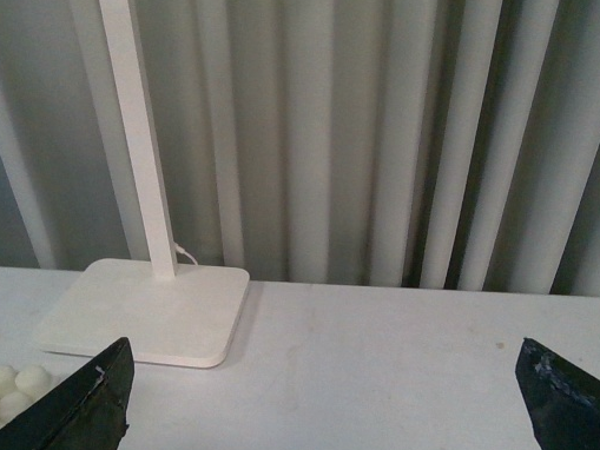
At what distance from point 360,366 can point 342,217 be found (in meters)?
0.204

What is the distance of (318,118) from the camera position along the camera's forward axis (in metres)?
0.514

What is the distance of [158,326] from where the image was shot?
46.2 cm

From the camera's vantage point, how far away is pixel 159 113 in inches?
21.51

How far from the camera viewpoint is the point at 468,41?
1.491 feet

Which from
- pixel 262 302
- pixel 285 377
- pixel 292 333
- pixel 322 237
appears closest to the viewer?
pixel 285 377

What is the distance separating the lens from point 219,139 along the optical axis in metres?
0.533

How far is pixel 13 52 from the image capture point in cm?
51.7

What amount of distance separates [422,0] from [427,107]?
0.109m

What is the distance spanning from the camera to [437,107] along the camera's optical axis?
517 mm

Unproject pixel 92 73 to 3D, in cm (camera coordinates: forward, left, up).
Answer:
(50.6, 22.6, 16.5)

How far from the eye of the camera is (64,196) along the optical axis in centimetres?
60.3

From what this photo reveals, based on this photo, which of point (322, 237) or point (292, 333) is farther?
point (322, 237)

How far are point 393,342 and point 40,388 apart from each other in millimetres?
328

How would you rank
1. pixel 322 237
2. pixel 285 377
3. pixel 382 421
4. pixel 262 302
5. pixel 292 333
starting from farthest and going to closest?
pixel 322 237 → pixel 262 302 → pixel 292 333 → pixel 285 377 → pixel 382 421

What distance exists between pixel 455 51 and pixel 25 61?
0.471 metres

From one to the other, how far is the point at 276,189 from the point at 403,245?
168 mm

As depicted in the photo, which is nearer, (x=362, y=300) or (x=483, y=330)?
(x=483, y=330)

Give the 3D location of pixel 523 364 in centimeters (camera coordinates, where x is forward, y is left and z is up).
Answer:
(9.9, -4.7, -2.9)

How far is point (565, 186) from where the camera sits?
0.496 metres

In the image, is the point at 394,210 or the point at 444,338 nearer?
the point at 444,338

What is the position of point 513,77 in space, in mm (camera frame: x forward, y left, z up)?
(460, -203, 141)

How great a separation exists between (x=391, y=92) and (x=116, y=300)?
0.369 metres
